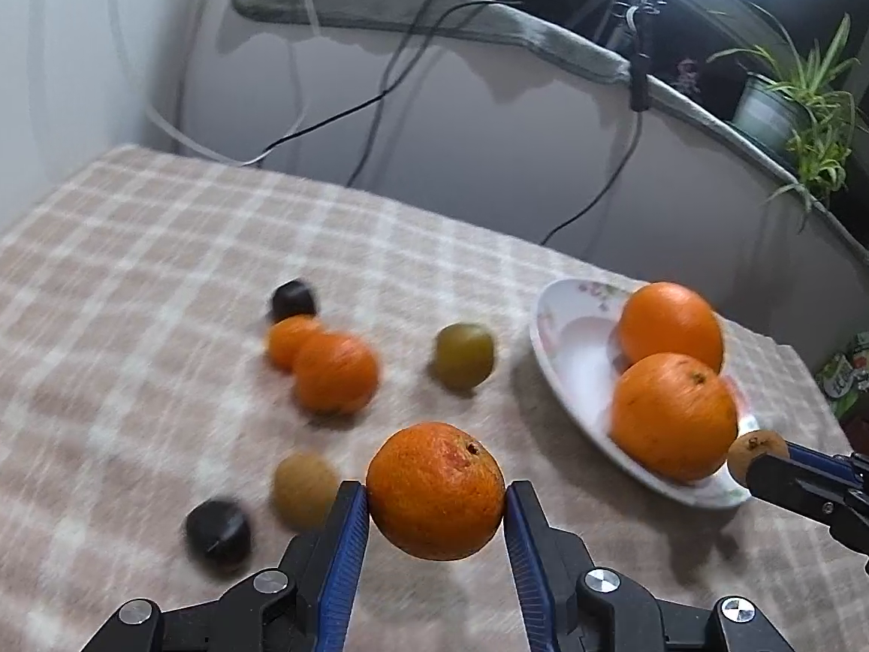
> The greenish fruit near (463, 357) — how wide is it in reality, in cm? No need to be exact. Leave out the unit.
3
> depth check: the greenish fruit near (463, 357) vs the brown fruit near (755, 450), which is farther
greenish fruit
